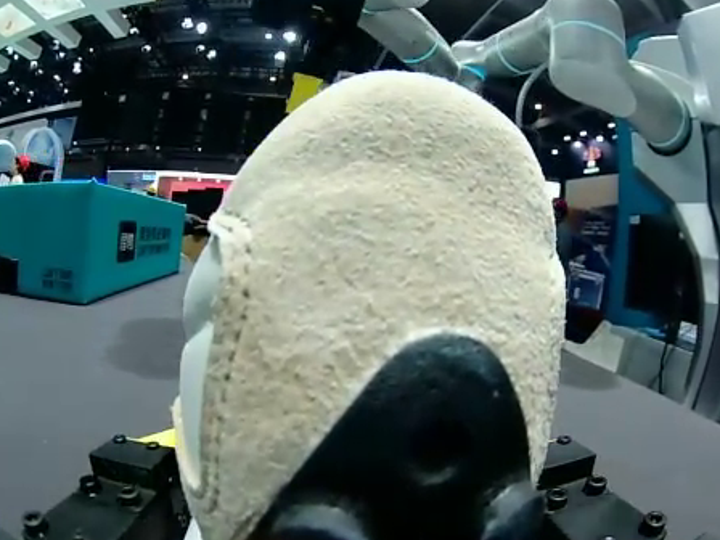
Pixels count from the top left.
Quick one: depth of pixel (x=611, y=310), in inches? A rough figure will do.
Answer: Close to 68 in.
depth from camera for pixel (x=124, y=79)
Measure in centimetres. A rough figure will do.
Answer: The depth is 418 cm.
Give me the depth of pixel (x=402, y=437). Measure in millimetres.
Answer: 44 mm.
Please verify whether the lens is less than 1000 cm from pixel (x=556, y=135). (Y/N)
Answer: Y.
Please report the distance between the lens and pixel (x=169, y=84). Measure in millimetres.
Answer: I'd say 4432 mm.
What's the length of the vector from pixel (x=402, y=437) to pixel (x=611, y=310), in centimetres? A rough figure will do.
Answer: Around 233 cm, point to point.
